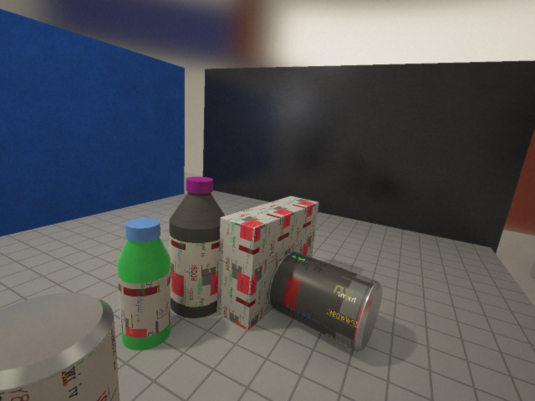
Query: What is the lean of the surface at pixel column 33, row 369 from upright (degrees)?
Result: 45 deg
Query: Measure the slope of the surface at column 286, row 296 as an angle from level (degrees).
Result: 83 deg
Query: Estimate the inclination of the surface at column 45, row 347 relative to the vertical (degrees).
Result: 90 deg
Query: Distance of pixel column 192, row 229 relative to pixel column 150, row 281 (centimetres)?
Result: 6.4 centimeters
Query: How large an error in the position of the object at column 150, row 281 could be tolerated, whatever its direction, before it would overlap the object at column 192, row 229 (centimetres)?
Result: 1.5 centimeters
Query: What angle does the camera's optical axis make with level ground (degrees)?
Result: 14 deg
